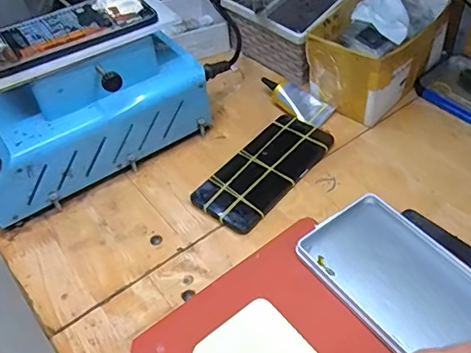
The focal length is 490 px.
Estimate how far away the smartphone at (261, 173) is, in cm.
51.9
